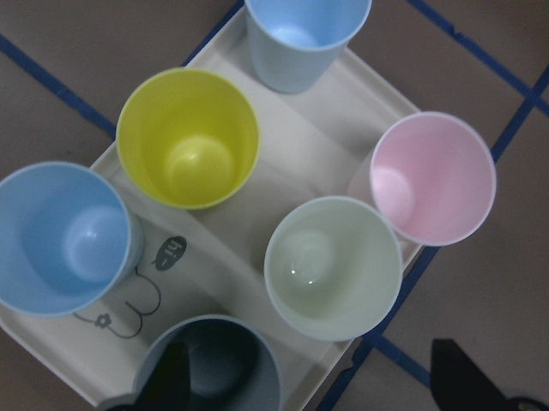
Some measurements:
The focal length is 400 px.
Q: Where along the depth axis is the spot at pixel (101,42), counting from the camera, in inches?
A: 12.4 inches
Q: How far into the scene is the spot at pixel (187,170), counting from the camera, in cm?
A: 29.9 centimetres
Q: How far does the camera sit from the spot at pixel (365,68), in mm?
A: 343 millimetres
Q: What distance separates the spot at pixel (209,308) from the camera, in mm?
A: 294 millimetres
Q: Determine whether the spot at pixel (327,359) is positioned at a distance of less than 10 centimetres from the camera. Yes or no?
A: no
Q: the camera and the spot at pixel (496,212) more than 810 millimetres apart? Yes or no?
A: no
